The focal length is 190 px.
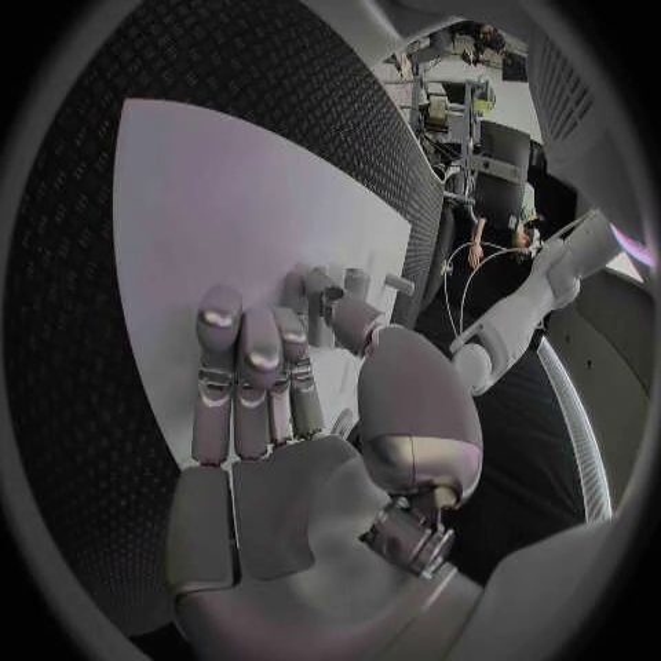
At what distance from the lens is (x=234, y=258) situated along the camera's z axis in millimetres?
94

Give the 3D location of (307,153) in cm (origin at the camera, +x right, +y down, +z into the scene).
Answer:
(-1.2, -9.6, 10.4)

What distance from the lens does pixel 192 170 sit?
0.198 ft

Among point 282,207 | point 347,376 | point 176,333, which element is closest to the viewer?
point 176,333

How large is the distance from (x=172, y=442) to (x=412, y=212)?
0.413 m

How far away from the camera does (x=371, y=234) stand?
19.7 centimetres

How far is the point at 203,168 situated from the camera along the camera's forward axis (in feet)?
0.210

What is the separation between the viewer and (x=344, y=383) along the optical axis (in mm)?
272

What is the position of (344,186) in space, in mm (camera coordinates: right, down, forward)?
(17, -98, 141)

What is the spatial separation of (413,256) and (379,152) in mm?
259

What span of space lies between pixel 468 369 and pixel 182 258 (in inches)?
16.78

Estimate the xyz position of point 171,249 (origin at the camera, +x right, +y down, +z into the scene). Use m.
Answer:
(-0.073, -0.030, 0.066)

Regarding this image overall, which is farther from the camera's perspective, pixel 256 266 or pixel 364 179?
pixel 364 179

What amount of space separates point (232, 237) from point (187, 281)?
30 millimetres

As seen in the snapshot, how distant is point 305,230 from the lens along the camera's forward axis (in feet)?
0.411

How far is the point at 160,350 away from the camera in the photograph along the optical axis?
0.074 m

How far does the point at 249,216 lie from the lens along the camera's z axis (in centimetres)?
9.2

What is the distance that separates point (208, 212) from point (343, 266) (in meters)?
0.126

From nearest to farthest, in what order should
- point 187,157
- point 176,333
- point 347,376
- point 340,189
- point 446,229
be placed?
1. point 187,157
2. point 176,333
3. point 340,189
4. point 347,376
5. point 446,229

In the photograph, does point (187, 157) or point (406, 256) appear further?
point (406, 256)

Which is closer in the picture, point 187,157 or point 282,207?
point 187,157

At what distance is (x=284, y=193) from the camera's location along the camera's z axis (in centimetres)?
10.3

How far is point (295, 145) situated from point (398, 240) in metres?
0.222
